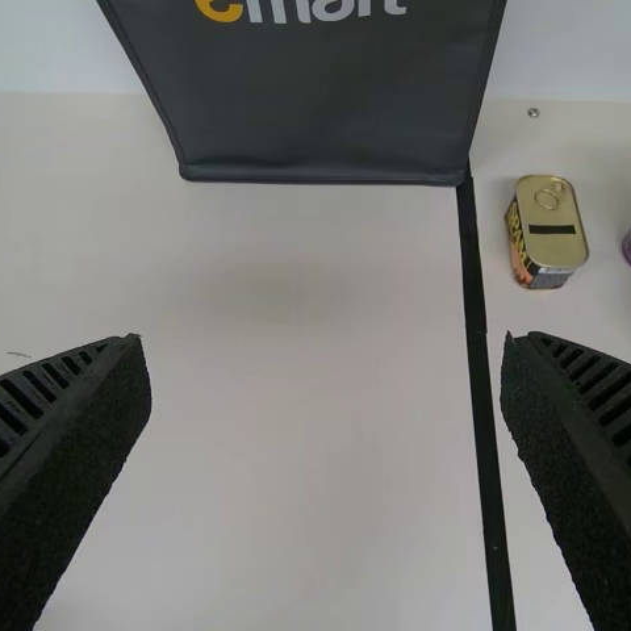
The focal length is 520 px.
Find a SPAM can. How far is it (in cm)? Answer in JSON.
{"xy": [550, 249], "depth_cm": 45.5}
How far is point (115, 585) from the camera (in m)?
0.381
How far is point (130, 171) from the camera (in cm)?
54.2
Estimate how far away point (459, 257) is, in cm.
50.5
